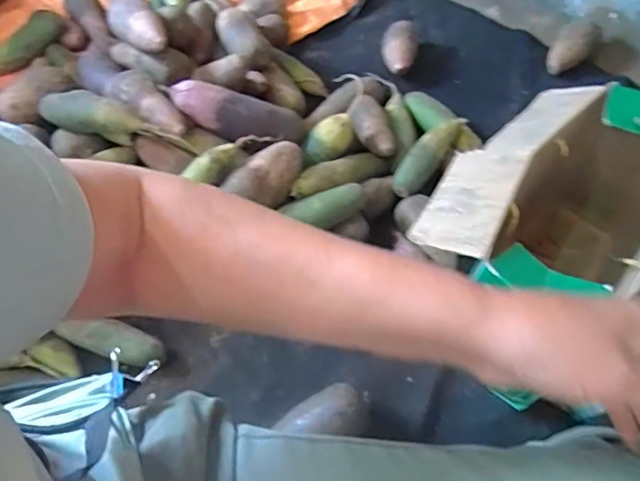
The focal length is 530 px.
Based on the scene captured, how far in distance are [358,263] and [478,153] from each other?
46.0cm

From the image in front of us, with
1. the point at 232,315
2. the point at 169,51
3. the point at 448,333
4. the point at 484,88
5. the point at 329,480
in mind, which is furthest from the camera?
the point at 484,88

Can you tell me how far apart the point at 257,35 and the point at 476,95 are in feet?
1.429

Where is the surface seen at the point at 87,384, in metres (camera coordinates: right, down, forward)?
(-0.175, 0.108, 0.401)

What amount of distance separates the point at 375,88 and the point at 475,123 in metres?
0.206

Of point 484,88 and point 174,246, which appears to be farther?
point 484,88

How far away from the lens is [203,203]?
0.938ft

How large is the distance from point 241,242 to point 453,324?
11.4 centimetres

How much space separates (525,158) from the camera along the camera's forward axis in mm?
636

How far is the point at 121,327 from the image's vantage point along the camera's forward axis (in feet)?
2.544

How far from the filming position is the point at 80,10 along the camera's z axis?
1.106 m

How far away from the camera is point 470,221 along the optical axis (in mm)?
596

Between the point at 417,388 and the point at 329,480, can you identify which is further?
the point at 417,388

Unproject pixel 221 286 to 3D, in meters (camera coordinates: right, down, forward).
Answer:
(-0.051, 0.024, 0.276)

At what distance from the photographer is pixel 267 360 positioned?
0.782 m

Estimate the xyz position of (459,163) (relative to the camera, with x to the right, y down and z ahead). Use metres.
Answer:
(0.177, -0.097, 0.677)

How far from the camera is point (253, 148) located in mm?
815

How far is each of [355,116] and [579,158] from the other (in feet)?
1.174

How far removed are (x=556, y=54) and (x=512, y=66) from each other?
0.083 metres

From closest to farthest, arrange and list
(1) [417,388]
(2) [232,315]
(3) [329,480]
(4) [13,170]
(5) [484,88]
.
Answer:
(4) [13,170] → (2) [232,315] → (3) [329,480] → (1) [417,388] → (5) [484,88]

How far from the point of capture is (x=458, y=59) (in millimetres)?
1087

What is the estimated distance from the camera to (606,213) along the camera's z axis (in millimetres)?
823

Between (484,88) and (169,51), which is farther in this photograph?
(484,88)
